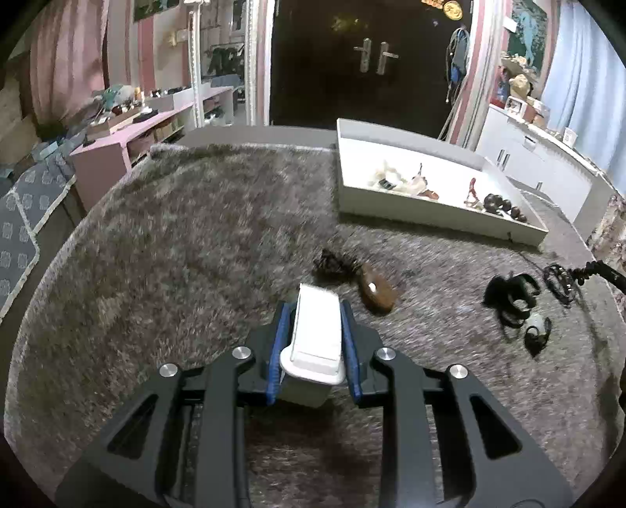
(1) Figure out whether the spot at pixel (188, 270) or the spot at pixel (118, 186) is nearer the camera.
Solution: the spot at pixel (188, 270)
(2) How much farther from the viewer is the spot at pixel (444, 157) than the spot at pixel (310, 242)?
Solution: approx. 19.8 centimetres
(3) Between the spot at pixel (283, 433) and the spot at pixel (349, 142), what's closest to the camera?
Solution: the spot at pixel (283, 433)
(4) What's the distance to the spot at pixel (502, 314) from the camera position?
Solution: approx. 16.3 centimetres
